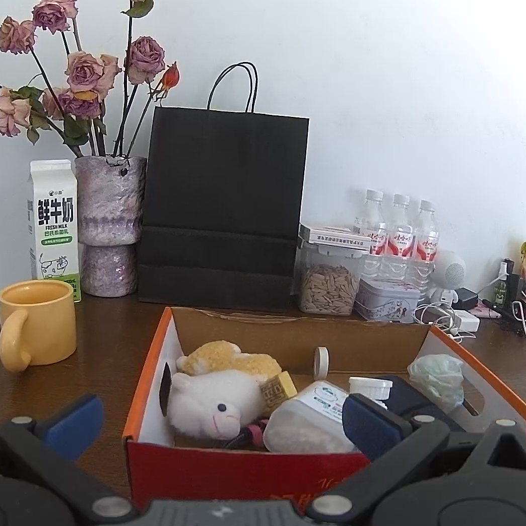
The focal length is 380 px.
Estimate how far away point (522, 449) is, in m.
0.065
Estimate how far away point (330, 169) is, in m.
0.670
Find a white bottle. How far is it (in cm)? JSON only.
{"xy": [372, 225], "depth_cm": 67.7}
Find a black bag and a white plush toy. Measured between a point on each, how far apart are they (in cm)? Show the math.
Black bag: pixel (223, 189), depth ≈ 58.0 cm
White plush toy: pixel (212, 405), depth ≈ 27.5 cm
Difference across the image ≈ 25.8 cm
Depth difference = 58.0 - 27.5 = 30.5 cm
Straight-line distance = sqrt(difference across the image^2 + depth difference^2) = sqrt(25.8^2 + 30.5^2) = 39.9 cm
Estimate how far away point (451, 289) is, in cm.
70.1
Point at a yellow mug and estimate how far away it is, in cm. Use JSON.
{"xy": [36, 312], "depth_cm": 37.4}
